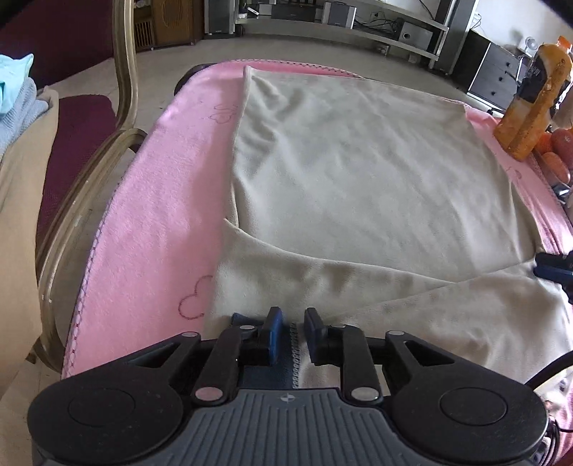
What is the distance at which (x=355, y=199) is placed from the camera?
229mm

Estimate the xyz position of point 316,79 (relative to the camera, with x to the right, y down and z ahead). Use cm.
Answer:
(4.4, -27.7, 35.8)

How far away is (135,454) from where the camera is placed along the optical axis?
36 mm

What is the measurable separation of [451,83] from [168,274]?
98.87 inches

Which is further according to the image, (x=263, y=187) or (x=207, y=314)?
(x=263, y=187)

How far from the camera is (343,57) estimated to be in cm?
146.6

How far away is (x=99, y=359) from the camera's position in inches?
5.54

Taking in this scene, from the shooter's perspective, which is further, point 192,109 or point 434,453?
point 192,109

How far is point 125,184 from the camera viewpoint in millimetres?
219

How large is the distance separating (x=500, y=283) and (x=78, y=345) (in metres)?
0.364

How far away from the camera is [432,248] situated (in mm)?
210

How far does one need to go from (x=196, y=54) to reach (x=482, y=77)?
218.5 centimetres

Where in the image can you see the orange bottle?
[533, 93]

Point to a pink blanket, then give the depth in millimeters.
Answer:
[150,229], 197 millimeters

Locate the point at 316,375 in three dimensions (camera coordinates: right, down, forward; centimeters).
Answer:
(1.6, 7.2, 14.4)

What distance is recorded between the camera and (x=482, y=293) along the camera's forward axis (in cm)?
18.9

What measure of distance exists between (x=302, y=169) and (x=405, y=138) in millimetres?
168

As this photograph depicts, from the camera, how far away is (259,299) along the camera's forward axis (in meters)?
0.169

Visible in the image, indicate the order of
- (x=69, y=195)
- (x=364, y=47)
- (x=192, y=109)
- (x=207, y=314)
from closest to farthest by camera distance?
1. (x=207, y=314)
2. (x=69, y=195)
3. (x=192, y=109)
4. (x=364, y=47)
